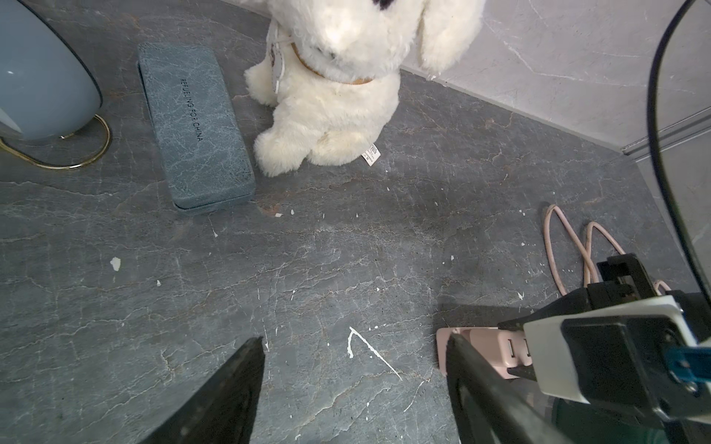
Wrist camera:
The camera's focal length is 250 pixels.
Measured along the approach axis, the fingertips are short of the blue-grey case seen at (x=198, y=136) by 16.4 cm.
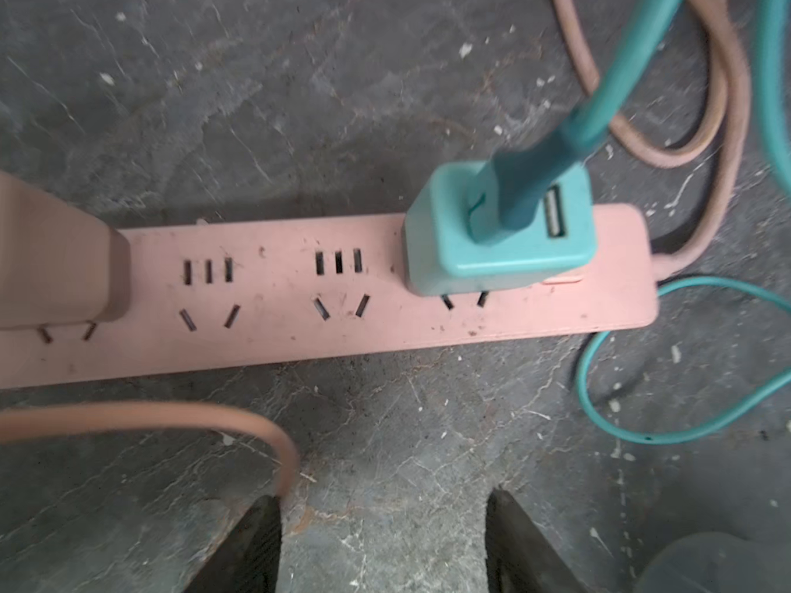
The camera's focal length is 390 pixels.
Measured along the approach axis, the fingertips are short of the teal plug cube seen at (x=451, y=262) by 2.1 cm.
